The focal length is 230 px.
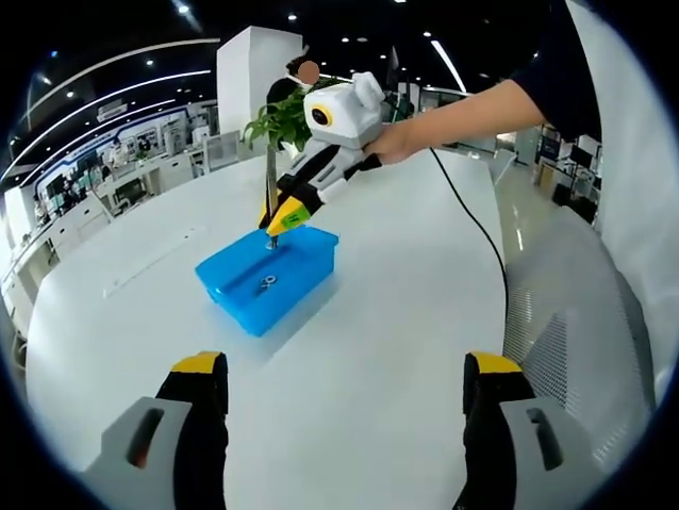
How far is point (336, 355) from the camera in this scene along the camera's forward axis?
0.707 feet

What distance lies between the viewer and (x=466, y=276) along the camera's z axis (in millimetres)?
309

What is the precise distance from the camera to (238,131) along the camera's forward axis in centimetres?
213.0

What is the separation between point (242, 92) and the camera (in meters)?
2.34

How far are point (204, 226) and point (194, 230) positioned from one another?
0.03 meters

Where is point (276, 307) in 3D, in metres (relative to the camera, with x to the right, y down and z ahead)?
(-0.071, 0.058, 0.239)

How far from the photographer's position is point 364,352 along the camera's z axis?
216 millimetres

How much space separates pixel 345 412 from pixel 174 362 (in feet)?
0.65

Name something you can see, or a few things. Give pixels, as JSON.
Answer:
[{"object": "black cable", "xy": [467, 212]}, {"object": "container", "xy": [249, 302]}, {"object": "washers", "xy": [267, 280]}]

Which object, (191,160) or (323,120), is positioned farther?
(191,160)

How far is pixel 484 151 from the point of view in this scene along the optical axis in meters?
4.46

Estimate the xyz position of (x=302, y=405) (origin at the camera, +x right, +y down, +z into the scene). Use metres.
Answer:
(-0.034, 0.136, 0.169)

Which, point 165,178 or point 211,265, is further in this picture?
point 165,178

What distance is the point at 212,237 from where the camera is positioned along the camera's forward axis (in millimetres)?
409

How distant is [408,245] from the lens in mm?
380

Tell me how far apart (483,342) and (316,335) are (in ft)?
0.65

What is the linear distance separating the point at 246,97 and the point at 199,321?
328.7 cm

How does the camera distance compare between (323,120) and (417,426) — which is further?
(323,120)
